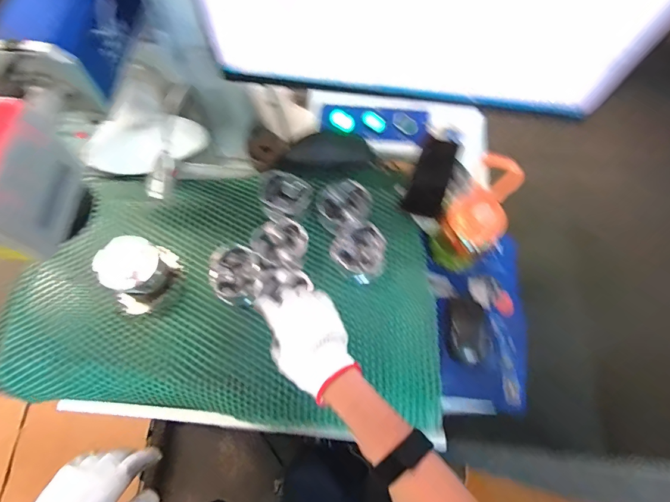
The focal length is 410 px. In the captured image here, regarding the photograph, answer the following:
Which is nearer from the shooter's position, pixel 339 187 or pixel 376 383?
pixel 376 383

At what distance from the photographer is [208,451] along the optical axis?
4.155 feet

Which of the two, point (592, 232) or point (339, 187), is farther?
point (592, 232)

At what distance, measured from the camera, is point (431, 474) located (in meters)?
0.36

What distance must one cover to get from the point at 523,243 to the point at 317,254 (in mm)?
1948

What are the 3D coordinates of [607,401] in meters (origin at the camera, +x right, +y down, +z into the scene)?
(1.186, 0.657, 1.817)

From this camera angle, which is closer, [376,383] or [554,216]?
[376,383]

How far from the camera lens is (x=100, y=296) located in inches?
26.06

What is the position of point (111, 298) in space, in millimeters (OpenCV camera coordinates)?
(-372, 79, 662)

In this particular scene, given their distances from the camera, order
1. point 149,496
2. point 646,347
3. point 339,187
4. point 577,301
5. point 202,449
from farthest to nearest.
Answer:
1. point 577,301
2. point 646,347
3. point 202,449
4. point 339,187
5. point 149,496

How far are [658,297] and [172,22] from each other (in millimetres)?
2183

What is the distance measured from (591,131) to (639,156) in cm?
24.5

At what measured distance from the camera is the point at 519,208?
2.35 meters

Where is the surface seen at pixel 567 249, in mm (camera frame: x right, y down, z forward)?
(1223, -9, 2187)

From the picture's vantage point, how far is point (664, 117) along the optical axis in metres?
1.85

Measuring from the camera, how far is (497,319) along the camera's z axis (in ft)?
2.25

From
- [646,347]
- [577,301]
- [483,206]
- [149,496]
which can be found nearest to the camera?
[149,496]

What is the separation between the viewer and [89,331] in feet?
2.12

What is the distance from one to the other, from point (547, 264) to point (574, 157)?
573 mm

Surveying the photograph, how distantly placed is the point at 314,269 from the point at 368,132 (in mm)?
290

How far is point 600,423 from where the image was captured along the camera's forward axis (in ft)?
5.92

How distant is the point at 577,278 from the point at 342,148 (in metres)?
1.86

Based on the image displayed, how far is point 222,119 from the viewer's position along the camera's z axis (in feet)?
2.26
